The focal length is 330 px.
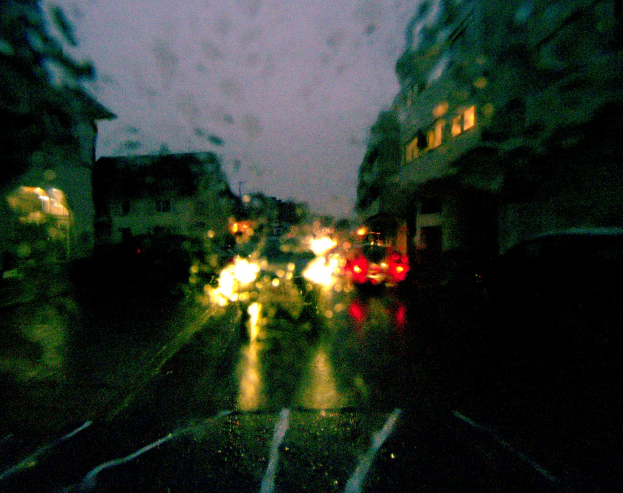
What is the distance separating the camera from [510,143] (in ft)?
33.3

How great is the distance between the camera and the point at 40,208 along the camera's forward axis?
36.8ft

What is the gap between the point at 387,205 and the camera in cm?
2489

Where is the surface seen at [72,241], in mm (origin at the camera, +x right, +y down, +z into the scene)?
(-9806, -222, 12809)

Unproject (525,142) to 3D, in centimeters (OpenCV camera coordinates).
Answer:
(580, -283, 955)

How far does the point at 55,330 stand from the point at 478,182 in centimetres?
1396

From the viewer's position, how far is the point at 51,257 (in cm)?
1261

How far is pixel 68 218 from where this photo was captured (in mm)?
12726

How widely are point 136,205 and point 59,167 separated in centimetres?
1777

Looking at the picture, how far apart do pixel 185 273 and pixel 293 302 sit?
3790 mm

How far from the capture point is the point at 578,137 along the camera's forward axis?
870 cm

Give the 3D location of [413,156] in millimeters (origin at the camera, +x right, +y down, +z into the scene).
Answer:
(5170, -4648, 17522)

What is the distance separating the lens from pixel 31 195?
1044 centimetres

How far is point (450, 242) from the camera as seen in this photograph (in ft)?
50.7

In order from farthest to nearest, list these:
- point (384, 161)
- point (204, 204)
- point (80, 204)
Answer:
point (204, 204) → point (384, 161) → point (80, 204)

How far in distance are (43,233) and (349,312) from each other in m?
13.7

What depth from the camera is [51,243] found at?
1276 cm

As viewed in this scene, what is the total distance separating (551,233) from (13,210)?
52.7 ft

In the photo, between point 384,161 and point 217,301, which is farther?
point 384,161

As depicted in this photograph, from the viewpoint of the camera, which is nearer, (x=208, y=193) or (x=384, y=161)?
(x=384, y=161)

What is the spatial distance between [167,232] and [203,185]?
21.6ft

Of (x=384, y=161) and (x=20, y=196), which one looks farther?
(x=384, y=161)

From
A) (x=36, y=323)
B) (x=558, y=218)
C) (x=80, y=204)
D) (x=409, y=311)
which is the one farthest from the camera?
(x=80, y=204)
